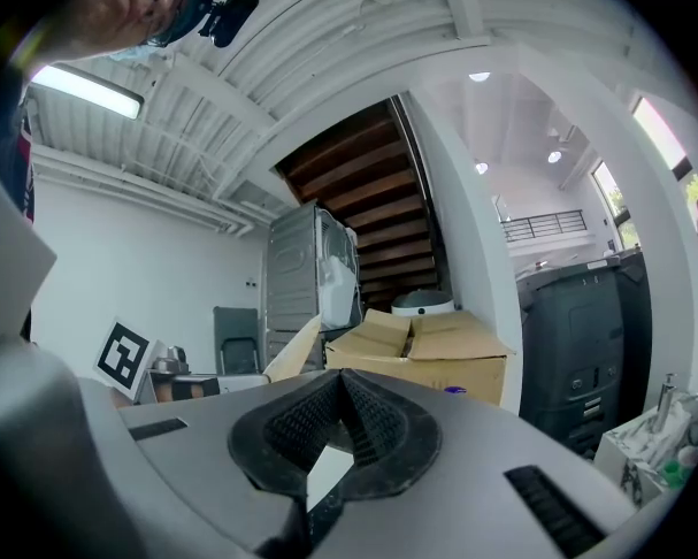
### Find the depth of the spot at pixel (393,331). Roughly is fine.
I'd say 0.88 m.

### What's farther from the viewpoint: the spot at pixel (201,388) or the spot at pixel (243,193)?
The spot at pixel (243,193) is further away.

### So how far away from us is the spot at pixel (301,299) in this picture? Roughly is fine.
About 0.98 m.

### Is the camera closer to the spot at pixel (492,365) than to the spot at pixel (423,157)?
Yes.

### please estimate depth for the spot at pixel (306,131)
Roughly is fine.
Approximately 1.10 m.

